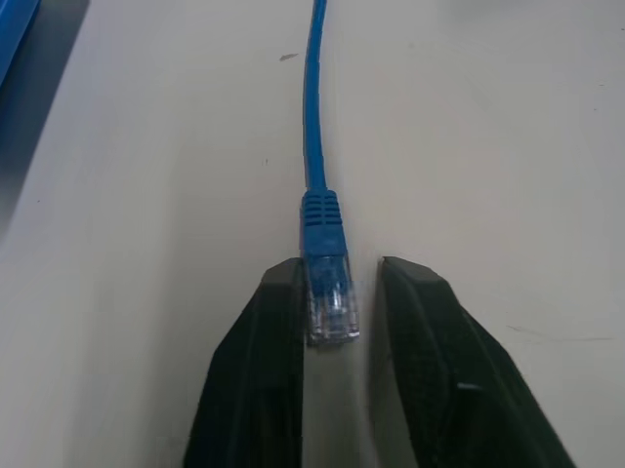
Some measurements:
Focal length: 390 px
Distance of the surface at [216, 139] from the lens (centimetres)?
12.6
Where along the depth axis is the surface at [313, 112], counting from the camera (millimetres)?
124
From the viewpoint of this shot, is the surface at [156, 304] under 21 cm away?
Yes.
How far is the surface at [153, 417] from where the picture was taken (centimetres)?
9.1
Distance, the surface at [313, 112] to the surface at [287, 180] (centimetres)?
2.6
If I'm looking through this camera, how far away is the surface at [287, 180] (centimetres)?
11.6
